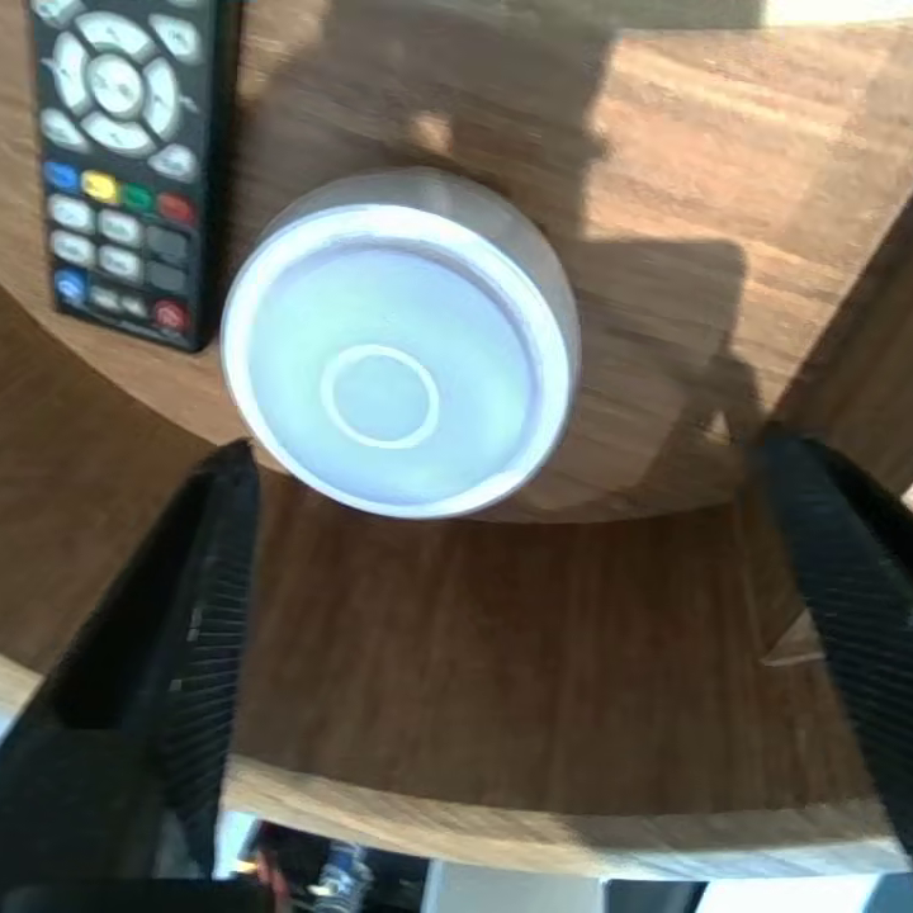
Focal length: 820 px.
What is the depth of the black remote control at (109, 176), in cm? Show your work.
Actual size ≈ 5.1 cm
Edge pixels: (42, 176), (223, 176)
Apparent size = 223 − 42 = 181 px
Depth = focal length × actual size / apparent size = 820 × 5.1 / 181 = 23.1 cm
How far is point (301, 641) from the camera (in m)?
0.231
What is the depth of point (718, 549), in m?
0.232
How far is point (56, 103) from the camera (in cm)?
21.5
